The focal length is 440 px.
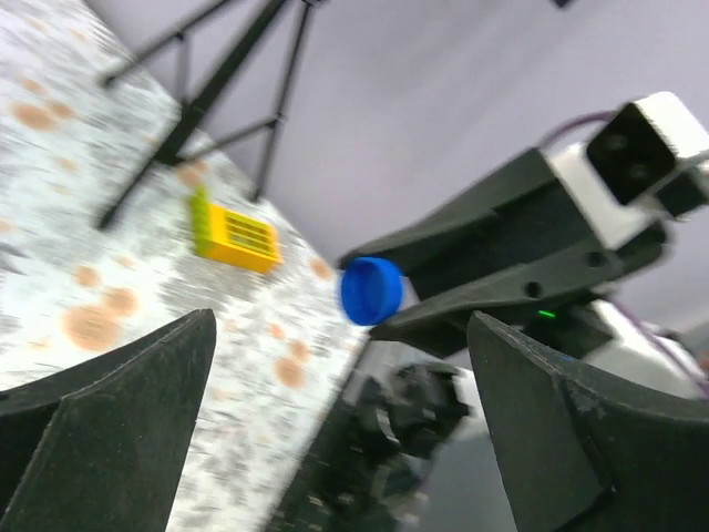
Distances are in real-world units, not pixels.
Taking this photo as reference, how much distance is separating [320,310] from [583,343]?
37.7 centimetres

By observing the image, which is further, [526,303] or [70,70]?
[70,70]

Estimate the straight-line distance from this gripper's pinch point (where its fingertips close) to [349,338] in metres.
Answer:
0.499

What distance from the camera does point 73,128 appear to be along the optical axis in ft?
1.659

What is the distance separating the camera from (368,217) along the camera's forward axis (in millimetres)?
721

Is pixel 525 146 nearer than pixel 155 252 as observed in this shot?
No

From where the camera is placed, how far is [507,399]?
113mm

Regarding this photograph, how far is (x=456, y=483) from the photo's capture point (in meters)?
0.622

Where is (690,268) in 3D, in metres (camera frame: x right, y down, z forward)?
(0.505, -0.002, 0.628)

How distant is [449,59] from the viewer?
0.590m

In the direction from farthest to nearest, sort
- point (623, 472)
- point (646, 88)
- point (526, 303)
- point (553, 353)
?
1. point (646, 88)
2. point (526, 303)
3. point (553, 353)
4. point (623, 472)

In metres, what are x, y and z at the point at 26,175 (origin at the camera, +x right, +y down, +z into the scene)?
(-0.317, -0.094, 0.426)

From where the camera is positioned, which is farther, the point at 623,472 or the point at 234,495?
the point at 234,495

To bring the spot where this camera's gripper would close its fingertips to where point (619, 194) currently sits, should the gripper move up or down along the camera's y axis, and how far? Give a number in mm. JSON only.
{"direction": "up", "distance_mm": 56}

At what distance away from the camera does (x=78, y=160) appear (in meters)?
0.482

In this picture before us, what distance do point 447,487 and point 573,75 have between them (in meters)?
0.575

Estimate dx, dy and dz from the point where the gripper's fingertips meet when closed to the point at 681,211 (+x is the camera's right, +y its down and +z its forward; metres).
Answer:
(0.162, -0.046, 0.055)

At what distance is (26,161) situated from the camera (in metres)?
0.435

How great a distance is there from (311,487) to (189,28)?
548mm

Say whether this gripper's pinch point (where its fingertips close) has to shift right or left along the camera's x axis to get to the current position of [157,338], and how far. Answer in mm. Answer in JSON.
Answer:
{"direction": "left", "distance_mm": 48}

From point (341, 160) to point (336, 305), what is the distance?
231mm

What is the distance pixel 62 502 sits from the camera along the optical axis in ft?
0.237

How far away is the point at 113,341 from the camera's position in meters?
0.391

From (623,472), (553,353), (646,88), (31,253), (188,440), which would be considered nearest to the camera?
(623,472)

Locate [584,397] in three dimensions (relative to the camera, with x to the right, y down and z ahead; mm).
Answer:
(44, 23, 79)

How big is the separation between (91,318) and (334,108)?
453 millimetres

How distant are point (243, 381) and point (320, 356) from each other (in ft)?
0.442
